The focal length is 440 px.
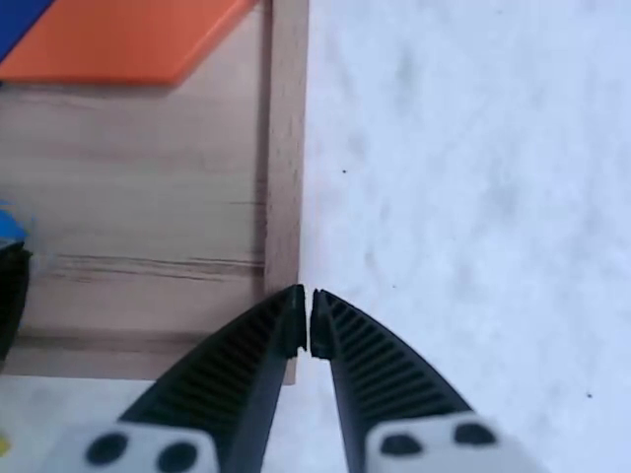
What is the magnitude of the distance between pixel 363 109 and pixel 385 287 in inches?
2.11

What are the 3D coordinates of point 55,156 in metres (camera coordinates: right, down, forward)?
(-0.078, -0.023, 0.128)

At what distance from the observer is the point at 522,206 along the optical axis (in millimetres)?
134

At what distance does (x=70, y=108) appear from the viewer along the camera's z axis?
12.6 centimetres

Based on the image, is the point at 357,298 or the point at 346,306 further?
the point at 357,298

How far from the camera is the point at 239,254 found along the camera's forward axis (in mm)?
134

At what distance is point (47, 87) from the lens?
4.89 inches

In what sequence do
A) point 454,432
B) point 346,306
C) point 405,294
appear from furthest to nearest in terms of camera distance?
point 405,294 > point 346,306 > point 454,432

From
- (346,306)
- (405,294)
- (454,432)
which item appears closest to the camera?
(454,432)

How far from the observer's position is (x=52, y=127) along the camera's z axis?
12.7 centimetres

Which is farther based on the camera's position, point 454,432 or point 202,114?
point 202,114

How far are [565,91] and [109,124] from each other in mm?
131

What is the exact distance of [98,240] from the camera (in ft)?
0.437

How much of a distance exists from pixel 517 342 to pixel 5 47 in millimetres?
168

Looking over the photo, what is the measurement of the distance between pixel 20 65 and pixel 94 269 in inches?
2.32

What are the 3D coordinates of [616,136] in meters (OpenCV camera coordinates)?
(0.085, -0.029, 0.131)

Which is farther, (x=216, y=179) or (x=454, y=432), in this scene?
(x=216, y=179)

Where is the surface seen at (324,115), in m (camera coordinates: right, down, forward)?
(-0.001, -0.035, 0.129)

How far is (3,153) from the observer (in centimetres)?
12.8

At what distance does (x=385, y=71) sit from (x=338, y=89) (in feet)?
0.047

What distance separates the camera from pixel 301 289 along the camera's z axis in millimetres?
124

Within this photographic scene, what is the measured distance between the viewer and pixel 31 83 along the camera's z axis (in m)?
0.123

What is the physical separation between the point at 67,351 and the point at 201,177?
0.224 ft
